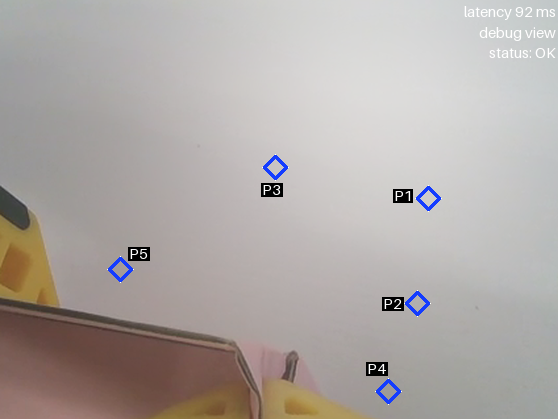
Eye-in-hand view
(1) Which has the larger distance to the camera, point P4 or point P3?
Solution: point P3
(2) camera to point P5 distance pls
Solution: 244 millimeters
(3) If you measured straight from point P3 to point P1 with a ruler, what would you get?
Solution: 74 millimeters
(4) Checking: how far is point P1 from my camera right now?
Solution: 236 millimeters
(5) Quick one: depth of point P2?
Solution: 212 millimeters
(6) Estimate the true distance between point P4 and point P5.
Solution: 133 millimeters
